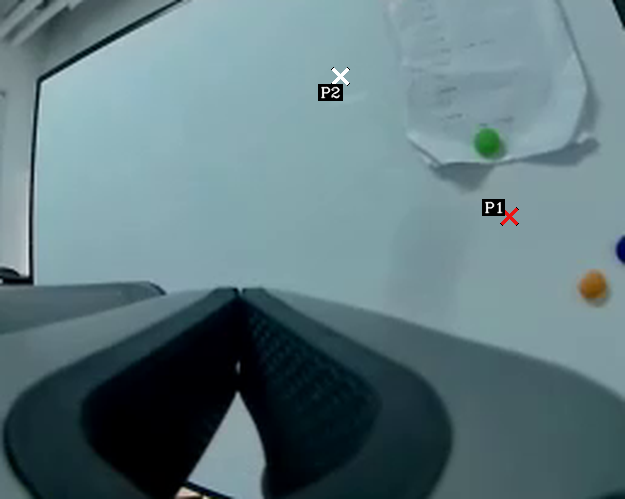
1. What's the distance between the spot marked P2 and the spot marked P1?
The Euclidean distance from the spot marked P2 to the spot marked P1 measures 0.263 m.
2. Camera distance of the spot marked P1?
The camera's distance to the spot marked P1 comes out to 0.400 m.
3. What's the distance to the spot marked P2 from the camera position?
The distance between the lens and the spot marked P2 is 0.440 m.
